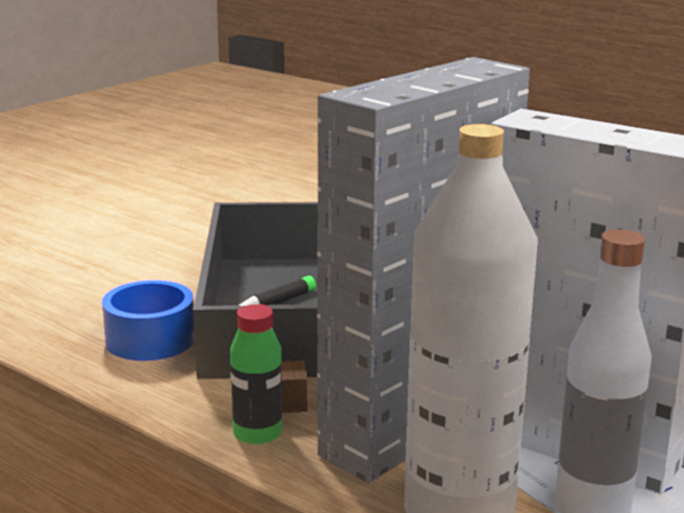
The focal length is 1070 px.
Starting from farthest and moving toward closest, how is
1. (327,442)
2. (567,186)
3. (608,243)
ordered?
1. (327,442)
2. (567,186)
3. (608,243)

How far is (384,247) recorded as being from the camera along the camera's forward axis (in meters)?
0.811

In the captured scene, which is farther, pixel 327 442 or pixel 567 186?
pixel 327 442

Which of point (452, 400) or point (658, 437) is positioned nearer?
point (452, 400)

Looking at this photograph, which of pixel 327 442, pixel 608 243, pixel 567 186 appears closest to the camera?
pixel 608 243

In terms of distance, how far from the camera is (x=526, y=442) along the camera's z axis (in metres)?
0.931

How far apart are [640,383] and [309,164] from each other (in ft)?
3.153

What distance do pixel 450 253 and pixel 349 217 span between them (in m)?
0.108

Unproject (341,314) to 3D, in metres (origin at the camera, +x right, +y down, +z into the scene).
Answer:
(0.000, 0.046, 0.847)

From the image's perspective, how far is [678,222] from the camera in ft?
2.588

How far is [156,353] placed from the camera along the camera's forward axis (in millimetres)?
1075

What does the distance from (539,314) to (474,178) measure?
7.66 inches

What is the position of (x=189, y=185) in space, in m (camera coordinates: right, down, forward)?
(-0.226, -0.106, 1.580)

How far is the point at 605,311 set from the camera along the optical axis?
2.553ft

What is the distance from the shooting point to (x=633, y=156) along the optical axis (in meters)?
0.792

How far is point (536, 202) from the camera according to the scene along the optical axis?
2.790 feet

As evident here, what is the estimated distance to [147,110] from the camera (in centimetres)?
197.3

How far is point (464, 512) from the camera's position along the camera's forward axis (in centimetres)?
80.5

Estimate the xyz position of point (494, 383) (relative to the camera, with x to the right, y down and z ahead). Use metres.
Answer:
(0.109, 0.091, 0.765)

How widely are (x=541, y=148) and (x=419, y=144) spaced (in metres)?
0.100

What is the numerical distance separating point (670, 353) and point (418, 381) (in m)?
0.202

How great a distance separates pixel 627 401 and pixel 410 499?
183mm
